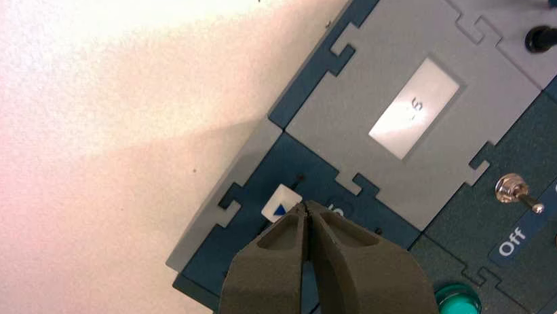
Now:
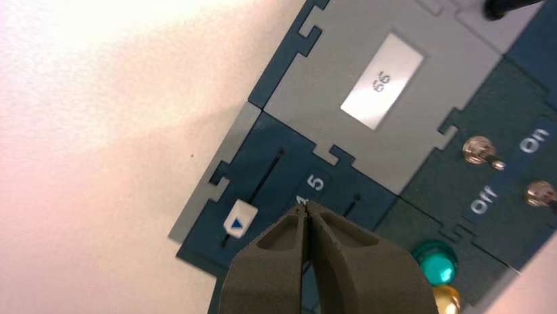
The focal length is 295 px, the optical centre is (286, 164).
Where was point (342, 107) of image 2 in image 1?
[370, 133]
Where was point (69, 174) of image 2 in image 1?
[57, 181]
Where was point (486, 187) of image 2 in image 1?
[515, 229]
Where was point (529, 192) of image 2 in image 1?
out of view
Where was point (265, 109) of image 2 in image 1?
[287, 130]
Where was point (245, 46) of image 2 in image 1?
[262, 59]
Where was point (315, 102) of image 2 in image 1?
[341, 125]
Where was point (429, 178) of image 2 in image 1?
[457, 215]
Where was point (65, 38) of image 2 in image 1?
[68, 36]
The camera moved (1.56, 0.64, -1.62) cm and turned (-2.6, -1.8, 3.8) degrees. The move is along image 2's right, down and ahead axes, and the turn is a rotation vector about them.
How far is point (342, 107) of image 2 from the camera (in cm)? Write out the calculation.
Match in image 1: (370, 133)
Lens distortion: small
With the camera's turn undone = (370, 133) rotated by (2.6, 1.8, -3.8) degrees = (378, 113)
Parallax in x = 378 - 342 = 36 px
Pixels from centre = 378 - 286 = 92 px
Depth = (focal length * move right - pixels from centre * move ahead) / parallax = (295 * 1.56 - 92 * (-1.62)) / 36 = (460.2 - (-149.04)) / 36 = 609.24 / 36 = 16.9 cm
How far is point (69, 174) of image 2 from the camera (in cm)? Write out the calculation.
Match in image 1: (57, 181)
Lens distortion: small
With the camera's turn undone = (57, 181) rotated by (2.6, 1.8, -3.8) degrees = (73, 182)
Parallax in y = 182 - 174 = 8 px, too small to triangulate
Estimated depth ≈ 26.0 cm
